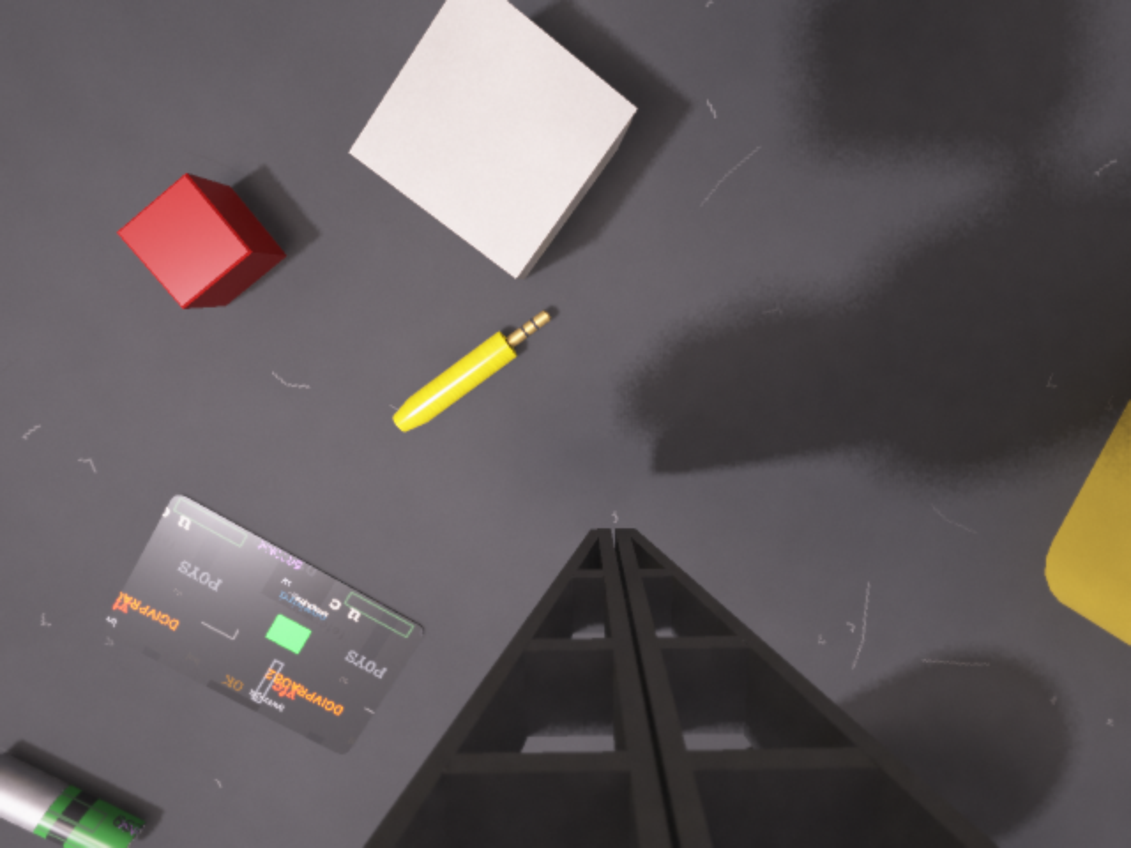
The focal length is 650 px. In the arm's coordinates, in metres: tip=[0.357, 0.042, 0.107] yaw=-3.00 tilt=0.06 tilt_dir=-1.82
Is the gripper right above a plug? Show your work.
Plug: pixel (465, 375)
Going straight down, the gripper lands at: (599, 490)
Gap right in the picture ≈ -0.038 m
Gap up in the picture ≈ 0.037 m
Picture right, in the arm's axes = (cos(yaw), sin(yaw)) = (cos(-3.00), sin(-3.00)) = (-0.990, -0.141)
Picture up, in the arm's axes = (-sin(yaw), cos(yaw)) = (0.141, -0.990)
Move = gap right · picture right + gap up · picture up = -0.038 · (-0.990, -0.141) + 0.037 · (0.141, -0.990) = (0.043, -0.031) m
Target = tip + move = (0.357, 0.042) + (0.043, -0.031) = (0.400, 0.011) m
Distance to move = √(0.043² + (-0.031)²) = 0.053 m
Lined up (within 0.02 m)? 0.053 ≥ 0.02, so no
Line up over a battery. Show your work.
Battery: pixel (62, 810)
Going straight down, the gripper lands at: (599, 490)
Gap right in the picture ≈ -0.170 m
Gap up in the picture ≈ -0.097 m
Picture right, in the arm's axes = (cos(yaw), sin(yaw)) = (cos(-3.00), sin(-3.00)) = (-0.990, -0.141)
Picture up, in the arm's axes = (-sin(yaw), cos(yaw)) = (0.141, -0.990)
Move = gap right · picture right + gap up · picture up = -0.170 · (-0.990, -0.141) + (-0.097) · (0.141, -0.990) = (0.155, 0.120) m
Target = tip + move = (0.357, 0.042) + (0.155, 0.120) = (0.512, 0.162) m
Distance to move = √(0.155² + 0.120²) = 0.196 m
Lined up before moving (within 0.02 m)? 0.196 ≥ 0.02, so no
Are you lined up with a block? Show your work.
Block: pixel (202, 242)
Going straight down, the gripper lands at: (599, 490)
Gap right in the picture ≈ -0.098 m
Gap up in the picture ≈ 0.073 m
Picture right, in the arm's axes = (cos(yaw), sin(yaw)) = (cos(-3.00), sin(-3.00)) = (-0.990, -0.141)
Picture up, in the arm's axes = (-sin(yaw), cos(yaw)) = (0.141, -0.990)
Move = gap right · picture right + gap up · picture up = -0.098 · (-0.990, -0.141) + 0.073 · (0.141, -0.990) = (0.107, -0.058) m
Target = tip + move = (0.357, 0.042) + (0.107, -0.058) = (0.464, -0.016) m
Distance to move = √(0.107² + (-0.058)²) = 0.122 m
Lined up (within 0.02 m)? 0.122 ≥ 0.02, so no
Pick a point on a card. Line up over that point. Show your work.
Card: pixel (262, 626)
Going straight down, the gripper lands at: (599, 490)
Gap right in the picture ≈ -0.106 m
Gap up in the picture ≈ -0.041 m
Picture right, in the arm's axes = (cos(yaw), sin(yaw)) = (cos(-3.00), sin(-3.00)) = (-0.990, -0.141)
Picture up, in the arm's axes = (-sin(yaw), cos(yaw)) = (0.141, -0.990)
Move = gap right · picture right + gap up · picture up = -0.106 · (-0.990, -0.141) + (-0.041) · (0.141, -0.990) = (0.099, 0.056) m
Target = tip + move = (0.357, 0.042) + (0.099, 0.056) = (0.456, 0.098) m
Distance to move = √(0.099² + 0.056²) = 0.114 m
Lined up before moving (within 0.02 m)? 0.114 ≥ 0.02, so no
